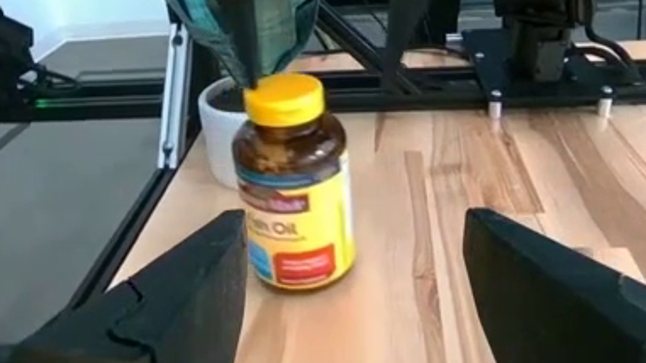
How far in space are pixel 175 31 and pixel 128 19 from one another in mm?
3022

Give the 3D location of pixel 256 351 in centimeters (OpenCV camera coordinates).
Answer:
(-3.9, 9.9, 32.7)

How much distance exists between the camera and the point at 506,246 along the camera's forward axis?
8.9cm

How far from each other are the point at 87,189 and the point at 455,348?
78.04 inches

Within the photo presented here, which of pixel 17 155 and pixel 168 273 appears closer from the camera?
pixel 168 273

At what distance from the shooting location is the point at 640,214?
16.01 inches

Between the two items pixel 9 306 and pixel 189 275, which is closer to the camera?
pixel 189 275

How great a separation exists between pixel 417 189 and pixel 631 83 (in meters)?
0.270

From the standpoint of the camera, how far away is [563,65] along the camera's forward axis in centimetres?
56.5

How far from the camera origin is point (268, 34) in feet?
1.264

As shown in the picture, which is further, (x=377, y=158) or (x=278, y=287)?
(x=377, y=158)

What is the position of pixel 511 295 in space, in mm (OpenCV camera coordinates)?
(29, 18, 88)

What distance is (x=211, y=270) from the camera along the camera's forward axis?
7.8cm

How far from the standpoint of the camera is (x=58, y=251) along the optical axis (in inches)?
69.00

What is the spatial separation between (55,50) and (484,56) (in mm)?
3303

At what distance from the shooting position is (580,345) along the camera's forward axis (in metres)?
0.071

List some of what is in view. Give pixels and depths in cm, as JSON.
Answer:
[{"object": "amber bottle", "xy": [299, 184], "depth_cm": 32.2}]

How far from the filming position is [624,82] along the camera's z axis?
54.7 centimetres
